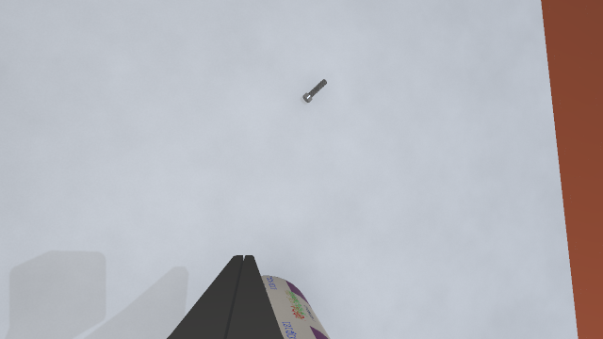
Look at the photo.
Next, the distance between the bolt at (x=314, y=91) and point (x=51, y=1).
16.3 centimeters.
For this image, is the camera closer to point (x=54, y=274) or not, when compared with point (x=411, y=275)?
Yes.
So which is further, point (x=466, y=230) or point (x=51, y=1)?
Point (x=466, y=230).
What distance separates the bolt at (x=314, y=91) from the camera?
20.7 centimeters.
